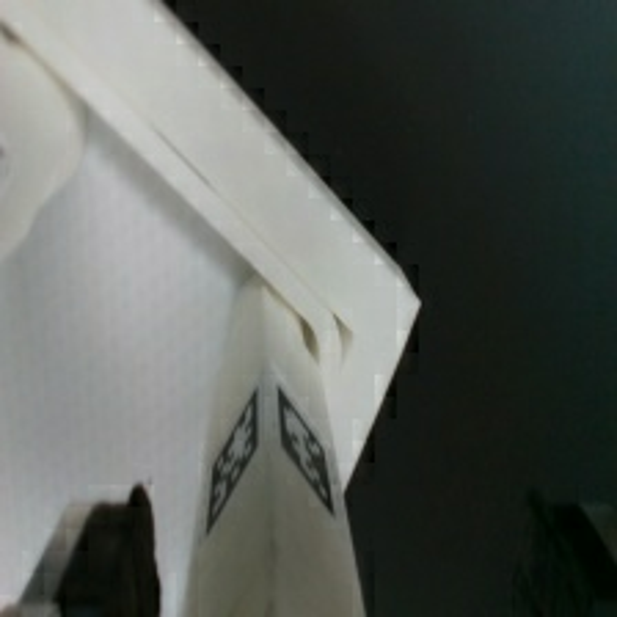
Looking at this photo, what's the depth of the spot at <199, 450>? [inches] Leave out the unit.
8.2
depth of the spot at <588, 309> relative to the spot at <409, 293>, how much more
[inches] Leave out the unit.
1.6
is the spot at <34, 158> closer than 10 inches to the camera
yes
